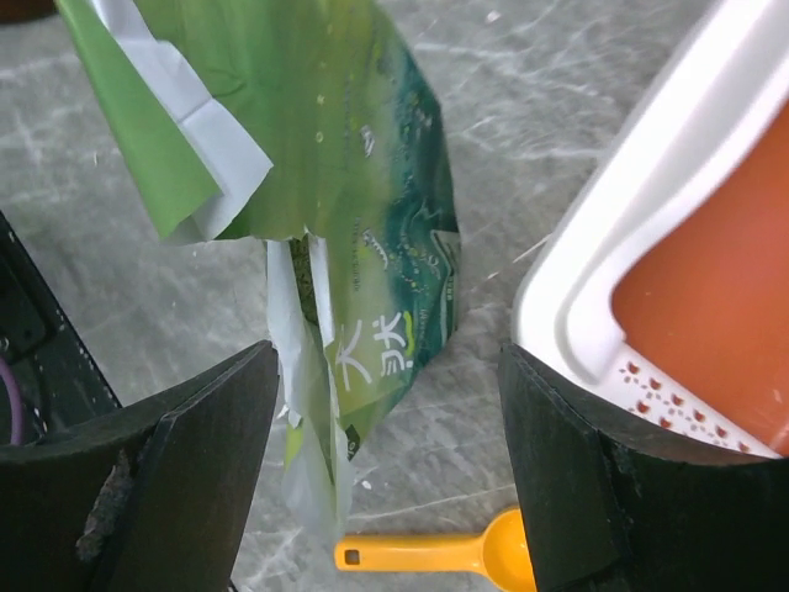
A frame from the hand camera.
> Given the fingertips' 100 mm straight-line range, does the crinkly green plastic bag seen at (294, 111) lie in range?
yes
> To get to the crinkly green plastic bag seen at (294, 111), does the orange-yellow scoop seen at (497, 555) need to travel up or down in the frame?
up
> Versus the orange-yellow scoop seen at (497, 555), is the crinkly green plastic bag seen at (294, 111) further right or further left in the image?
left
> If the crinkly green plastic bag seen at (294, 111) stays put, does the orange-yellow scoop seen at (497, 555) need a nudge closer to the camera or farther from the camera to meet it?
closer
